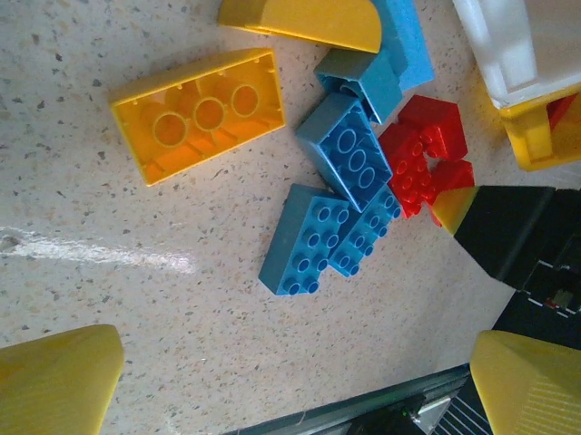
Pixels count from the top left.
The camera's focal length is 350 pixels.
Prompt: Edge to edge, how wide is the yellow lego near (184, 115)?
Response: 1.3 inches

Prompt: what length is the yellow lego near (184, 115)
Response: 2.5 inches

